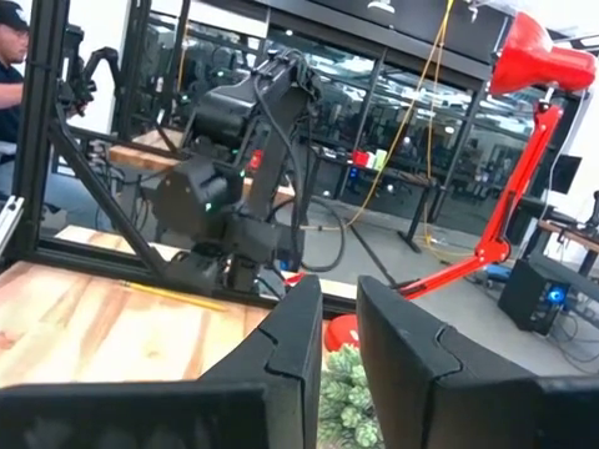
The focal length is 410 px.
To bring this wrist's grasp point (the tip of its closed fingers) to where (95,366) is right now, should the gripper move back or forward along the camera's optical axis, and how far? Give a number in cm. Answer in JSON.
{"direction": "forward", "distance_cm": 38.0}

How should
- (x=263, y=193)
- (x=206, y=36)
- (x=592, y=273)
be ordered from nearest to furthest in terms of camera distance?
(x=263, y=193) < (x=592, y=273) < (x=206, y=36)

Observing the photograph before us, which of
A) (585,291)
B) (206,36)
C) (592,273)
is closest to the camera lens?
(585,291)

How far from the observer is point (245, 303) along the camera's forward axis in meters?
0.730

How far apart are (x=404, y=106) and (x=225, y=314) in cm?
468.8

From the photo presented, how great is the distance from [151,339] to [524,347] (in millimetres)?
3009

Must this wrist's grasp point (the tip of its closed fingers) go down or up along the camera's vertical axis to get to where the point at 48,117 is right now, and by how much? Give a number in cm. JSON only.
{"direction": "up", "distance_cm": 17.7}

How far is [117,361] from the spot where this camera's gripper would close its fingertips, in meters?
0.487

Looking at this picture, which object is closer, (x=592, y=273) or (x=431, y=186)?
(x=592, y=273)

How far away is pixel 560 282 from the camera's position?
310.6 centimetres

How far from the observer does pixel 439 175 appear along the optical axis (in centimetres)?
503.7

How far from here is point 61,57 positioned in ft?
1.955

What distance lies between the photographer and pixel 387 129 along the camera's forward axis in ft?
16.129

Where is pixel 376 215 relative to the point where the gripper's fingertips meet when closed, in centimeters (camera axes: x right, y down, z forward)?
(94.8, -13.6, 495.3)

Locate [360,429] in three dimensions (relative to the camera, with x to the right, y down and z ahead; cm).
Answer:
(5.5, 18.6, 36.6)

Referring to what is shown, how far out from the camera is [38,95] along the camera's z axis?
593 millimetres

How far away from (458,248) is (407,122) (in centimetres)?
169.4

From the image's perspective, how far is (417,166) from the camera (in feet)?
16.391

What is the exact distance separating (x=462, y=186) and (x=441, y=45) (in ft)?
5.599

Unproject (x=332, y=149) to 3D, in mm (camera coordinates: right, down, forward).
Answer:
(398, -901, 4848)

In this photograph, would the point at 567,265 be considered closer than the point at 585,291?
No

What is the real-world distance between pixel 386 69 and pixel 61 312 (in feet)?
15.874

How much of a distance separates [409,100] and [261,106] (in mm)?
4779

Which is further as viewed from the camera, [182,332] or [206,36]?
[206,36]

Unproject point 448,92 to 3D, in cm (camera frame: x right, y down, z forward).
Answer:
(180.2, -158.8, 484.3)

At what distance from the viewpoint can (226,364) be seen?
62 mm

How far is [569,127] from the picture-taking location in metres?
4.505
